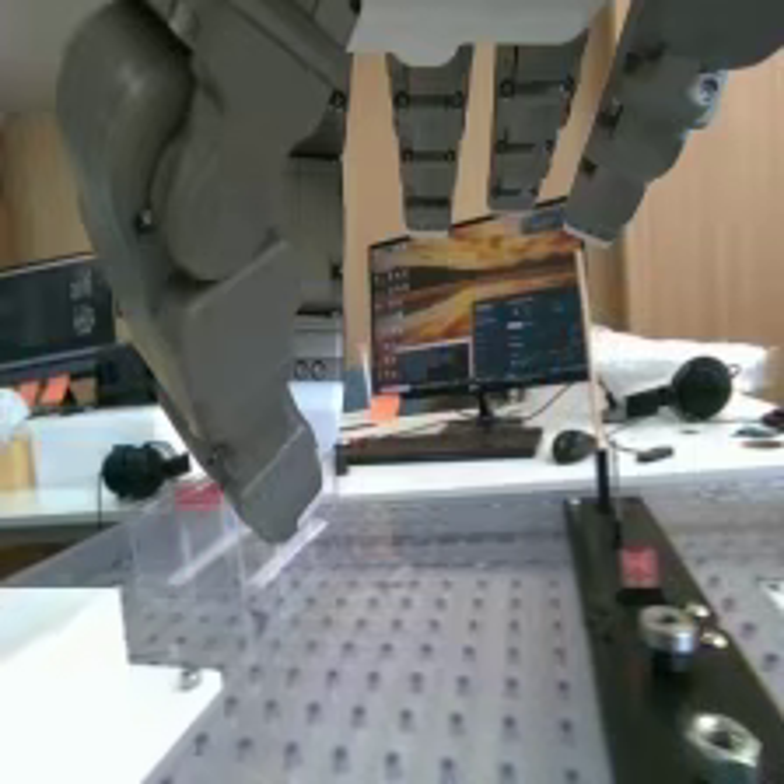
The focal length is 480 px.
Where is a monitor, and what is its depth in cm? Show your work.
Location: (495, 302)
Edge pixels: (371, 307), (577, 293)
Apparent size = √((577 - 371)² + (307 - 293)²) = 206 px
True size ≈ 51.0 cm
Distance = focal length · true size / apparent size = 480 · 51.0 / 206 = 118.8 cm
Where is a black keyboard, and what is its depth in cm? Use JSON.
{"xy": [460, 439], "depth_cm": 107.3}
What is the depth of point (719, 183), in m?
2.280
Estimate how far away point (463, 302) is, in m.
1.178
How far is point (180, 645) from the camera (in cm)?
31.8
